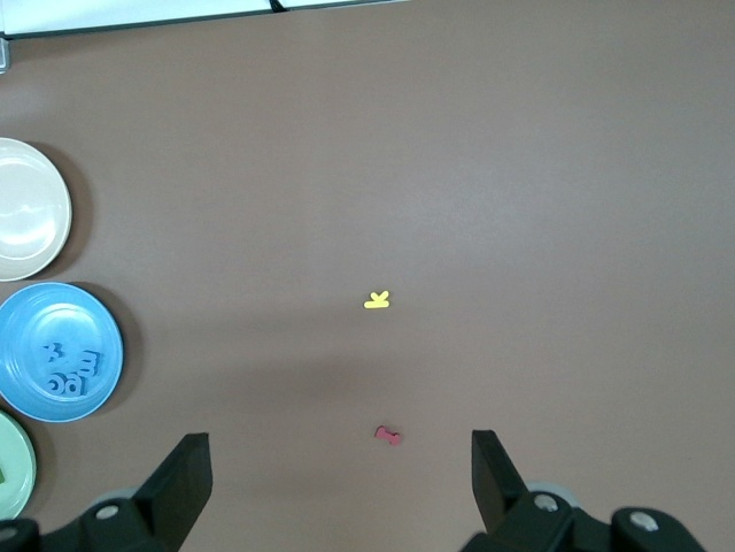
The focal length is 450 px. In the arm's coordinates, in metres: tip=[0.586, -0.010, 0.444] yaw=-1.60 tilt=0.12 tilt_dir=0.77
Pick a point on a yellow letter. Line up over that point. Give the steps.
Yellow letter: at (377, 301)
Spot straight below the gripper: (386, 310)
Error right in the image: about -0.012 m
Error up in the image: about 0.012 m
Image right, in the arm's axes = (cos(yaw), sin(yaw)) = (cos(-1.60), sin(-1.60)) = (-0.029, -1.000)
Image up, in the arm's axes = (-sin(yaw), cos(yaw)) = (1.000, -0.029)
Move = error right * image right + error up * image up = -0.012 * (-0.029, -1.000) + 0.012 * (1.000, -0.029) = (0.012, 0.012) m
Target = tip + move = (0.586, -0.010) + (0.012, 0.012) = (0.598, 0.002) m
Distance to move = sqrt(0.012^2 + 0.012^2) = 0.017 m
Lined up to begin with (within 0.02 m)? 0.017 < 0.02, so yes
